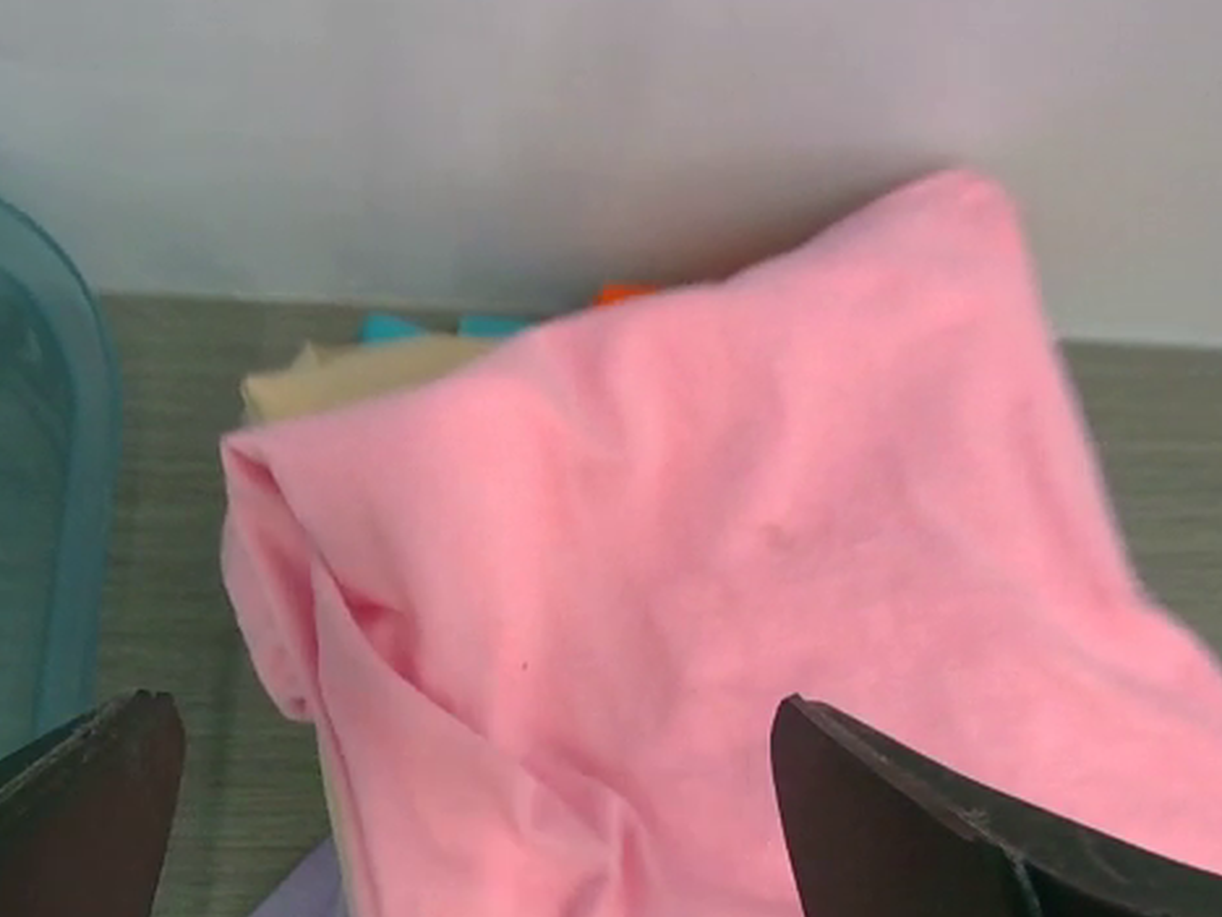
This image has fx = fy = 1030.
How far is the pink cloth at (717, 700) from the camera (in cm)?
24.0
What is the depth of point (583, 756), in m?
0.233
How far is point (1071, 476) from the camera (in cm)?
24.2
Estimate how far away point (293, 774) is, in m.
0.324
